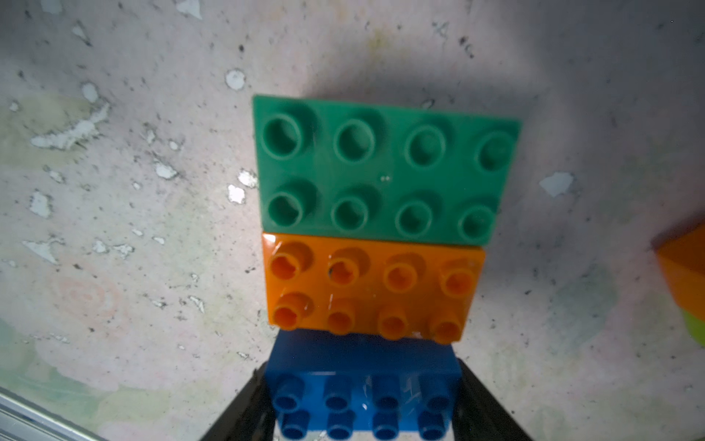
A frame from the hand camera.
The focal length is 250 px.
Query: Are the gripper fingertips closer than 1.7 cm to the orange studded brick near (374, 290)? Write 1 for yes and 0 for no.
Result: 0
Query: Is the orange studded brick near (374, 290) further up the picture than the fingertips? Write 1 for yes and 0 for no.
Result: 1
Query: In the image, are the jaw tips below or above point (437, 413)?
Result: above
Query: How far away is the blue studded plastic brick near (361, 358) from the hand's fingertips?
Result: 15 mm
